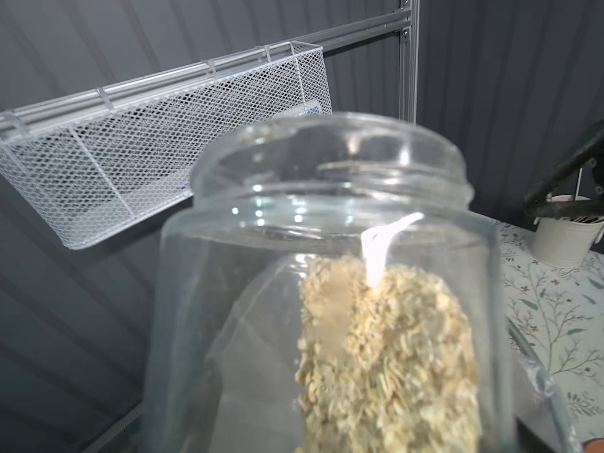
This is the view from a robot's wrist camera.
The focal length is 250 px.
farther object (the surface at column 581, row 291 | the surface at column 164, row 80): The surface at column 581, row 291
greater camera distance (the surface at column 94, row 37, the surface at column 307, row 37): The surface at column 307, row 37
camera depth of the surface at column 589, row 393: 350 millimeters
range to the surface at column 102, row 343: 453 millimeters
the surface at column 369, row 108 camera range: 647 millimeters
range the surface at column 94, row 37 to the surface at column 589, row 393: 819 millimeters
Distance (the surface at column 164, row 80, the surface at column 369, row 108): 470 millimeters
